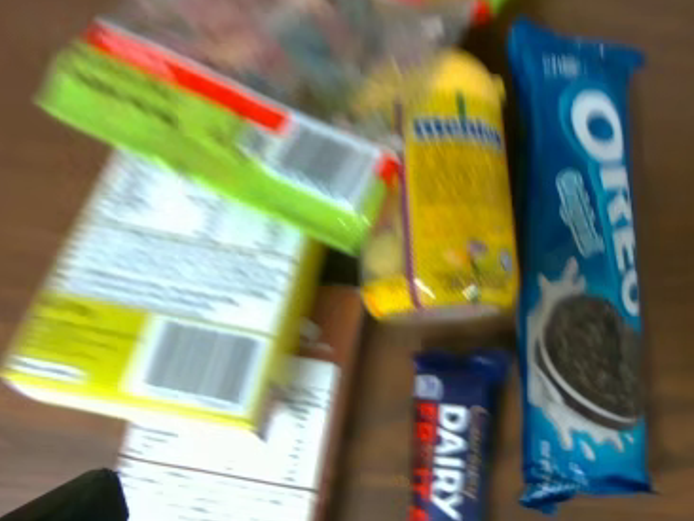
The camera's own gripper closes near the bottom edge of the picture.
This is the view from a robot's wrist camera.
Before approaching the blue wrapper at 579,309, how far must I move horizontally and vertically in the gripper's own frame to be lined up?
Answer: right 5.7 cm, down 2.4 cm
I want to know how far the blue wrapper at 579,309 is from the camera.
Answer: 21.5 cm
